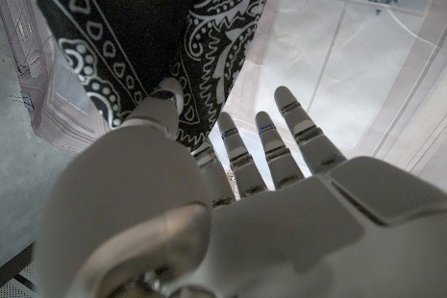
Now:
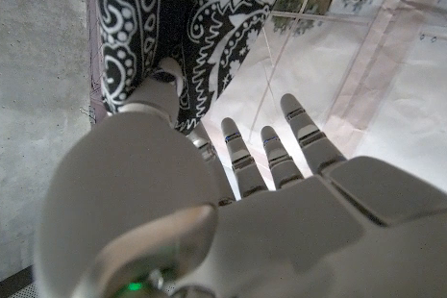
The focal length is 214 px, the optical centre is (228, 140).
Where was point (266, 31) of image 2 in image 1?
out of view
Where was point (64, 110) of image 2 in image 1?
out of view
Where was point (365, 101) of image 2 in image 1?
[259, 42]
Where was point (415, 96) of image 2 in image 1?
[287, 34]
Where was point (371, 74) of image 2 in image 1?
[260, 22]
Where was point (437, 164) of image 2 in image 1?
[304, 78]
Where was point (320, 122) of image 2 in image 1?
hidden
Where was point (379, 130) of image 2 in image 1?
[270, 62]
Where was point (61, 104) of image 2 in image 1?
out of view
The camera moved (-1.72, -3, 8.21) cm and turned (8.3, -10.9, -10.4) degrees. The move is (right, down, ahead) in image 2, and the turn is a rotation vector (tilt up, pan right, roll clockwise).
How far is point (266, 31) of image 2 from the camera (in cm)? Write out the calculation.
Match in image 1: out of view, so can't triangulate
Depth ≈ 28.0 cm
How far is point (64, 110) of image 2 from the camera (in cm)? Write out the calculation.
Match in image 1: out of view, so can't triangulate
Depth ≈ 78.0 cm
